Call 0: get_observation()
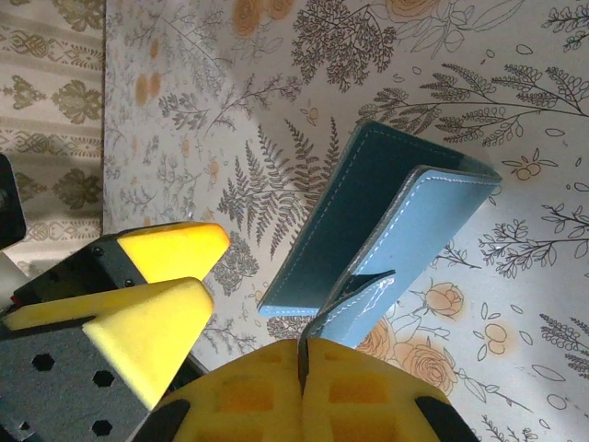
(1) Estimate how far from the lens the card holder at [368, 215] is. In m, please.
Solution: The depth is 0.148 metres.
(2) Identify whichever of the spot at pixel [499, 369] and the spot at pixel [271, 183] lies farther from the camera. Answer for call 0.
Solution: That's the spot at pixel [271, 183].
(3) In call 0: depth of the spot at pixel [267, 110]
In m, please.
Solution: About 0.265 metres from the camera.
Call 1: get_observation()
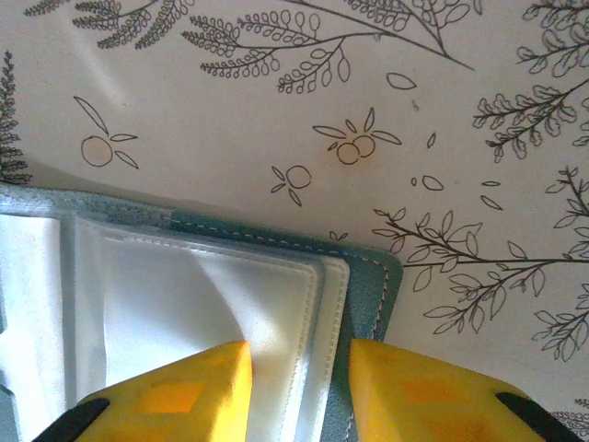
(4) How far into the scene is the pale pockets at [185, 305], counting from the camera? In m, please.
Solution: 0.092 metres, roughly.
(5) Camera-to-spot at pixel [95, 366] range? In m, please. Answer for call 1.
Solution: The spot at pixel [95, 366] sits about 0.102 metres away.
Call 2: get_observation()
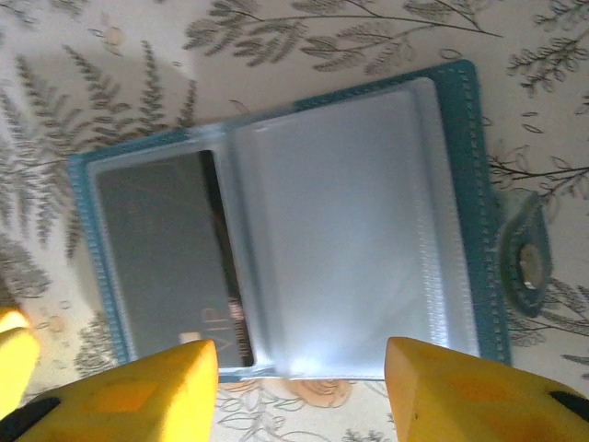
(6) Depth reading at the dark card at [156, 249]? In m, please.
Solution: It's about 0.144 metres away.
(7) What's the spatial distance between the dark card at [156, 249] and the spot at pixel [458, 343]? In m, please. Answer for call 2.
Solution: I'd say 0.118 metres.
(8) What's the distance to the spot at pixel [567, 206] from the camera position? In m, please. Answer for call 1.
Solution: It's roughly 0.079 metres from the lens.
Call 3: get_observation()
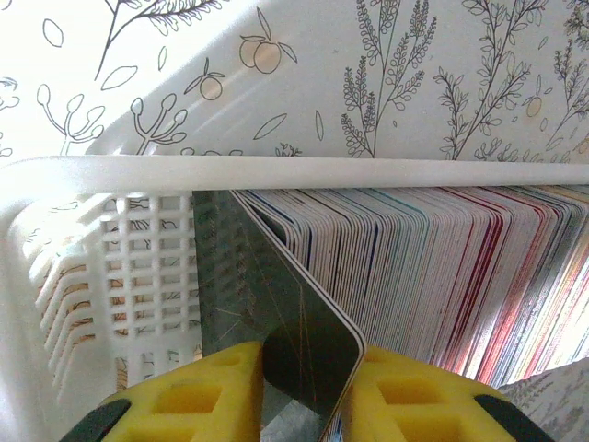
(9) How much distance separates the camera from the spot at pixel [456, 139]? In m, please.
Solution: Somewhere near 0.157 metres.
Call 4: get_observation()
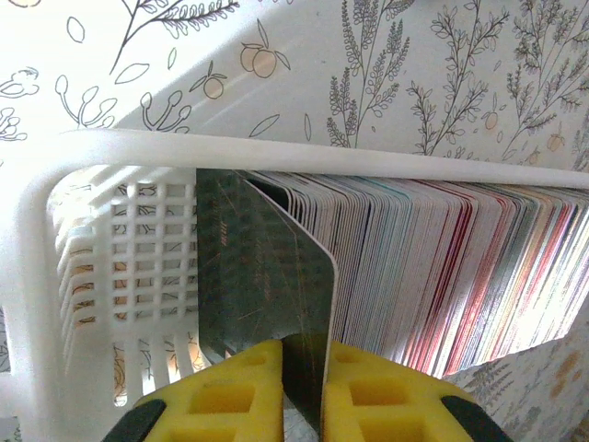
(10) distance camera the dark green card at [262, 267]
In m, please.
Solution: The camera is 0.096 metres from the dark green card at [262, 267].
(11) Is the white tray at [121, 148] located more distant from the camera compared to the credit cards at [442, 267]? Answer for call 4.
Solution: no
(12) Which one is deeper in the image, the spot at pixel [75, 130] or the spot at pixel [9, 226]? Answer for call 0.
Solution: The spot at pixel [75, 130] is further away.
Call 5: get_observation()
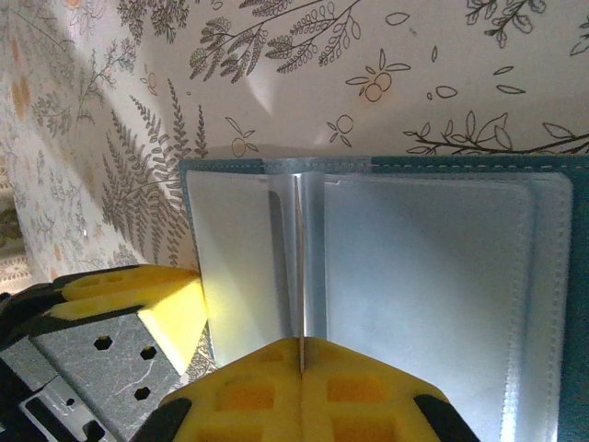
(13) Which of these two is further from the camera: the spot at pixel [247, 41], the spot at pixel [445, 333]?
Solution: The spot at pixel [247, 41] is farther.
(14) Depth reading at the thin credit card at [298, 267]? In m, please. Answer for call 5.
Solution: Depth: 0.120 metres.
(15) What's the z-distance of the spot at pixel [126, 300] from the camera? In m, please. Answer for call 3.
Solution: Maybe 0.126 metres.
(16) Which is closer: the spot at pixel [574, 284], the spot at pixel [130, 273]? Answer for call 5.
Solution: The spot at pixel [574, 284] is closer.
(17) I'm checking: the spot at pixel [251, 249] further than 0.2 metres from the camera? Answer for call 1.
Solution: no
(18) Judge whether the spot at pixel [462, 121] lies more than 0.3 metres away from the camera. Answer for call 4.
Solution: no
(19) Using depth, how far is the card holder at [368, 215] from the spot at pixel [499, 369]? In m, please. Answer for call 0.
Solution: Roughly 0.092 metres.
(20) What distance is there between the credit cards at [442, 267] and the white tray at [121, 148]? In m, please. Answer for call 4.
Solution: Somewhere around 0.107 metres.
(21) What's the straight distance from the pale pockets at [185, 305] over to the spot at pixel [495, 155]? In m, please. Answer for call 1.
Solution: Around 0.082 metres.
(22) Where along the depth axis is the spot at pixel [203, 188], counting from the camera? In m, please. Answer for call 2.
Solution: About 0.134 metres from the camera.
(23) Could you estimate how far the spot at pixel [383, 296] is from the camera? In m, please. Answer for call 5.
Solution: About 0.105 metres.
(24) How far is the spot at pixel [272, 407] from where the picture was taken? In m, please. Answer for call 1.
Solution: Around 0.099 metres.
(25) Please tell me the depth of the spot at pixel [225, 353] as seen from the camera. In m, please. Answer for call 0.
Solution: It's about 0.324 metres away.
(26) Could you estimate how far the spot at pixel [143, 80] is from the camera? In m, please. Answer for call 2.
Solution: I'd estimate 0.149 metres.
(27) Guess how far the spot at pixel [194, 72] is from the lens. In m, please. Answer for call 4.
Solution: The camera is 0.118 metres from the spot at pixel [194, 72].
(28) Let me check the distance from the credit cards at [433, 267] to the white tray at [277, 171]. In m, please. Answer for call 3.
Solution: Around 0.051 metres.
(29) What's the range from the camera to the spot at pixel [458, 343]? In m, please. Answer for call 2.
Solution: Around 0.123 metres.
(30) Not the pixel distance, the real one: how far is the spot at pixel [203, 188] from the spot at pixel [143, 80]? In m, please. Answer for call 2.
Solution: About 0.057 metres.
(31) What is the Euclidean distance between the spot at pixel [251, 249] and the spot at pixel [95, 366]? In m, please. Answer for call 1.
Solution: Straight line: 0.059 metres.
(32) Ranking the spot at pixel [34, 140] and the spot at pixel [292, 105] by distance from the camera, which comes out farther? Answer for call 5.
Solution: Farther: the spot at pixel [34, 140]
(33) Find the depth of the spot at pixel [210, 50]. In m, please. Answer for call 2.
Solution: Maybe 0.138 metres.
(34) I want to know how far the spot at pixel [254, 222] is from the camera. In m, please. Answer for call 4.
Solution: I'd say 0.096 metres.
